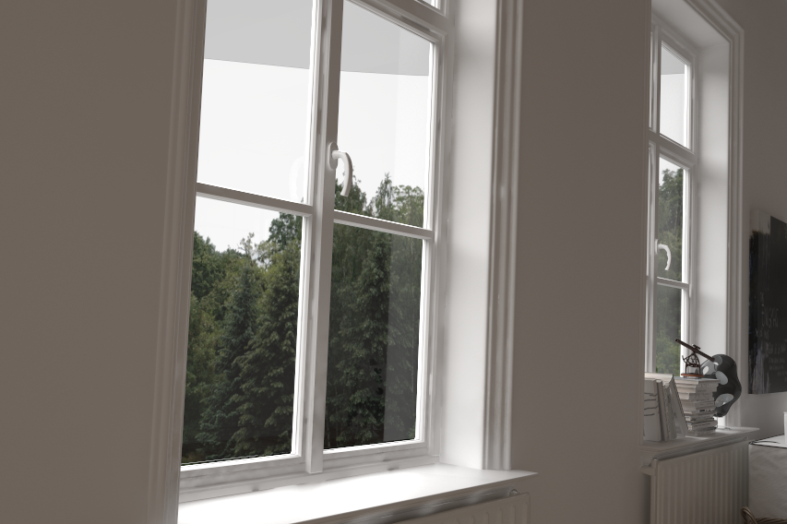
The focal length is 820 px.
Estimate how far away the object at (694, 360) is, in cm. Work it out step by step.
Opposite edges: (675, 339), (702, 376)
True size ≈ 19.8 cm
Size in pixels = sqrt((702 - 675)^2 + (376 - 339)^2) = 46 px
Distance from the camera = focal length * true size / size in pixels = 820 * 19.8 / 46 = 353.0 cm
